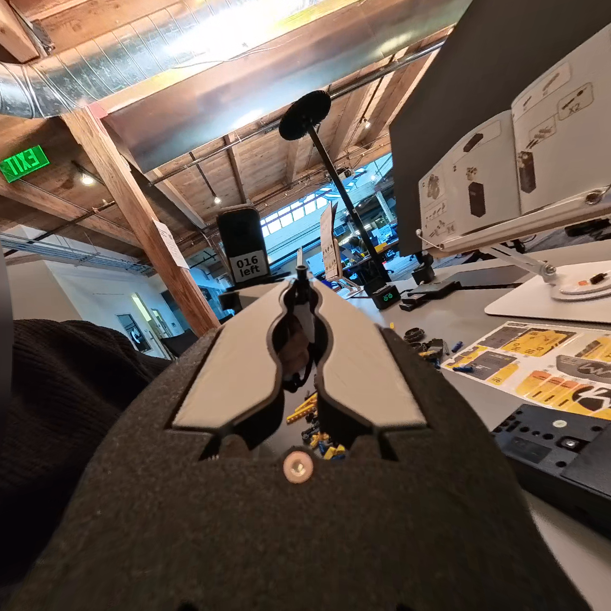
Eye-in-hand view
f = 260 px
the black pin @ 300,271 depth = 5.4 inches
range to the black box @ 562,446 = 6.3 inches
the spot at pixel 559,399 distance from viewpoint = 8.9 inches
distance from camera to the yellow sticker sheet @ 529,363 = 11.2 inches
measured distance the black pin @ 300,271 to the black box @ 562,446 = 7.8 inches
